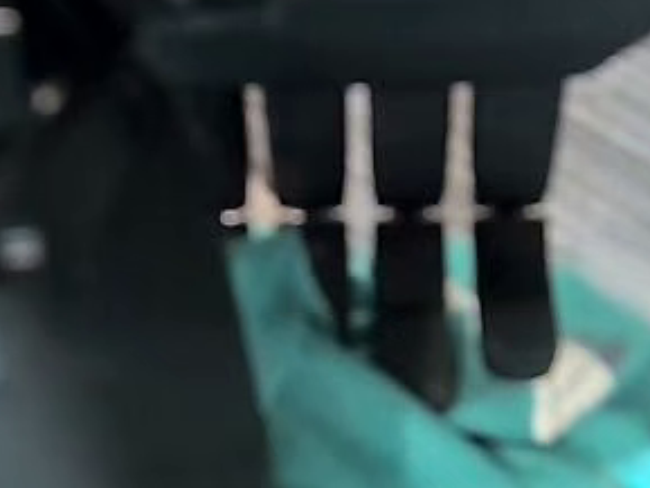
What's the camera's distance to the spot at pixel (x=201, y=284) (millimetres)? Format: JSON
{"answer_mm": 86}

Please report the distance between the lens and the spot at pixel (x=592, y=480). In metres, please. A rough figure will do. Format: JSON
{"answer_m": 0.13}

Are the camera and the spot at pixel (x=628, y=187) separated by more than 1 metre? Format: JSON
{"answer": false}

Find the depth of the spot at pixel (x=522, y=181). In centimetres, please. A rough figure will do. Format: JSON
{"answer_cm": 12}

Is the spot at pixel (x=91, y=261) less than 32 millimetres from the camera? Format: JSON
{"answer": false}

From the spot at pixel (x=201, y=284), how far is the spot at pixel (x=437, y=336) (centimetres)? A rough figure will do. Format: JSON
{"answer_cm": 5}

